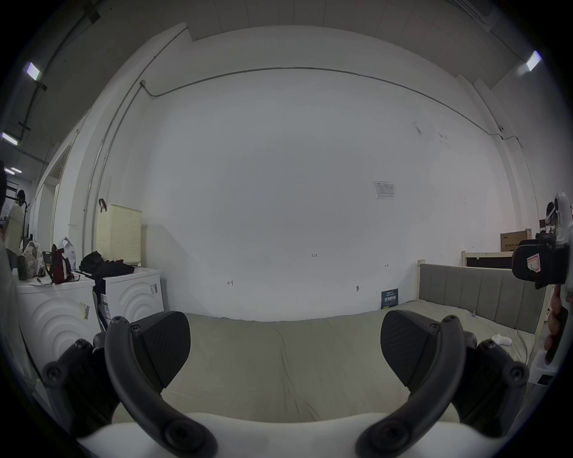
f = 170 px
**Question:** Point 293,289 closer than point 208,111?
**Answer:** yes

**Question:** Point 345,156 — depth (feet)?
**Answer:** around 4.3 feet

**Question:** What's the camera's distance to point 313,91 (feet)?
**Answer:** around 4.6 feet

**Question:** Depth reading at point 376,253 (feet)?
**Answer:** around 4.0 feet

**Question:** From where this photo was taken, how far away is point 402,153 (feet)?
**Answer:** around 4.4 feet

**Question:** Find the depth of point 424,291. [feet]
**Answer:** around 3.3 feet

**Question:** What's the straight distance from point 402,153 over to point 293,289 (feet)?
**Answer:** around 5.4 feet

